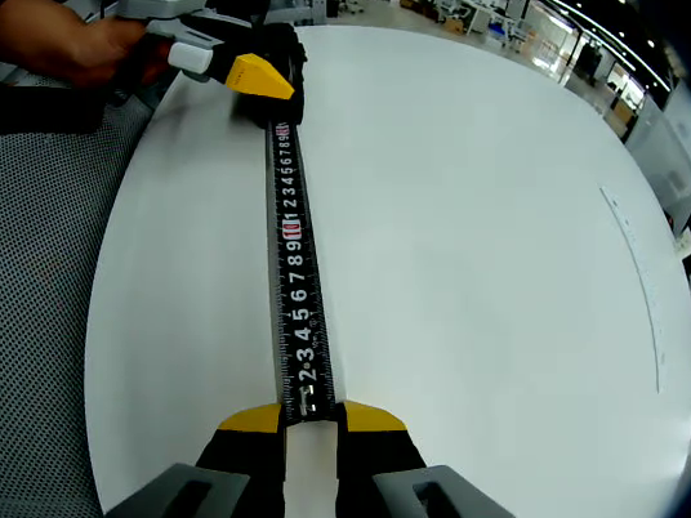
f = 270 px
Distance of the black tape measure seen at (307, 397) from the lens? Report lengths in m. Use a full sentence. The black tape measure seen at (307, 397) lies at roughly 0.107 m from the camera.
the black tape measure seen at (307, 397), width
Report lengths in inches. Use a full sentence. The span of the black tape measure seen at (307, 397) from edge to edge is 0.9 in.
